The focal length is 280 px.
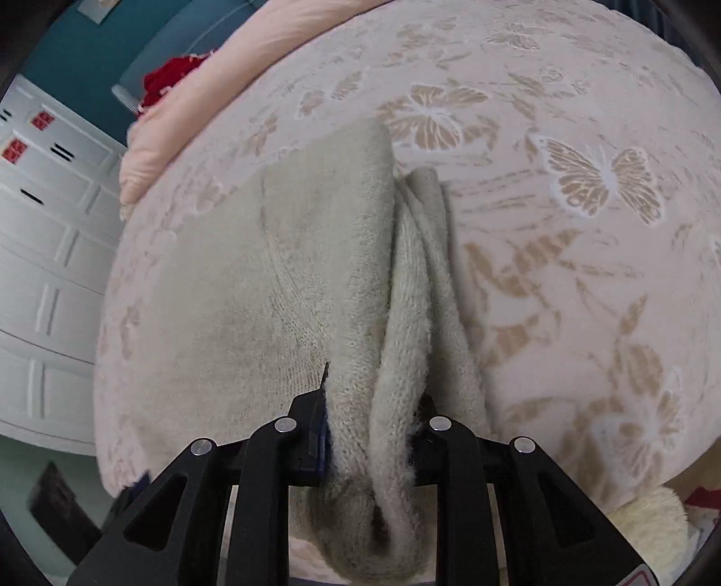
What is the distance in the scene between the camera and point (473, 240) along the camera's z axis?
0.529ft

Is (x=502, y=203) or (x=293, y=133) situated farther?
(x=293, y=133)

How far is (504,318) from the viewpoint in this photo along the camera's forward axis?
13.8 centimetres

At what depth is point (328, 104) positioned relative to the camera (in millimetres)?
313

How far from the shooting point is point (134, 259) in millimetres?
530

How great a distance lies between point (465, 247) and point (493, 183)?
0.187ft

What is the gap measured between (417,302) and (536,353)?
0.252 feet

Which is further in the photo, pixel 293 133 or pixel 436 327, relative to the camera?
pixel 293 133

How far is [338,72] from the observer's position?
35.5cm

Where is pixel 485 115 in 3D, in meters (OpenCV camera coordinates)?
(0.110, -0.167, 0.190)

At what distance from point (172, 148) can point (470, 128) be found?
95.4 centimetres

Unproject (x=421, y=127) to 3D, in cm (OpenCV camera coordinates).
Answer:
(5.5, -16.3, 21.9)

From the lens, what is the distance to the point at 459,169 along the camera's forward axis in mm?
184

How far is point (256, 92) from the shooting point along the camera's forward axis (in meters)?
0.528

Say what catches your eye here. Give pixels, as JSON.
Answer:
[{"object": "white cupboard doors", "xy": [43, 120]}]

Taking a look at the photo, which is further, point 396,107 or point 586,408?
point 396,107

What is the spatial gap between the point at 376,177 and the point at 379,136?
38mm

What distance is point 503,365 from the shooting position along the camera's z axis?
0.130 m
